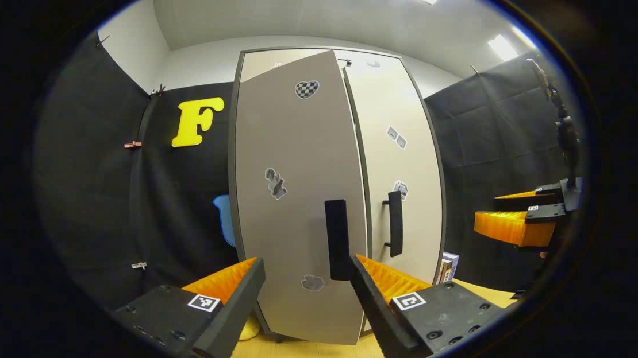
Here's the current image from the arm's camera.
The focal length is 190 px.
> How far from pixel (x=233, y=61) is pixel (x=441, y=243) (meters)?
They're about 1.513 m apart.
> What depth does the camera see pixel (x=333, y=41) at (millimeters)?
1133 mm or so.
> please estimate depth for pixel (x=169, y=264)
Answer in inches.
I'd estimate 23.7 in.
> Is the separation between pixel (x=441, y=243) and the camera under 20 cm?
no
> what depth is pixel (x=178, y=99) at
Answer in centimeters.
72.0 cm.
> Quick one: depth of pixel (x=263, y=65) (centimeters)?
Roughly 41.6 cm.
